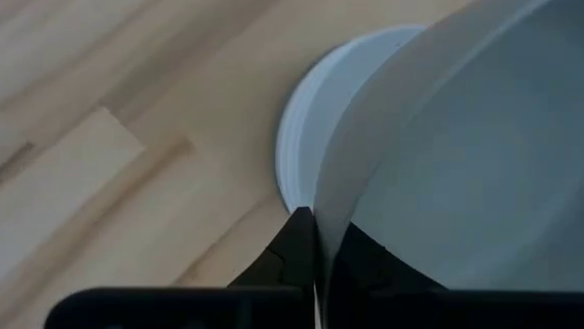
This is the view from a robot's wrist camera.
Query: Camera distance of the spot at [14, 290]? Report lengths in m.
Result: Roughly 0.234m.
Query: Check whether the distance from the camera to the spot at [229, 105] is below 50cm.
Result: yes
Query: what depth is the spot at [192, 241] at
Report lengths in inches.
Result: Roughly 10.6in from the viewpoint.
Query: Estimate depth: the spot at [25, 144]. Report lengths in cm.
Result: 21.8cm from the camera.
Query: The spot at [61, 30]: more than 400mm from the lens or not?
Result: no
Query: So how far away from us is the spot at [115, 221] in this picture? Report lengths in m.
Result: Close to 0.247m.
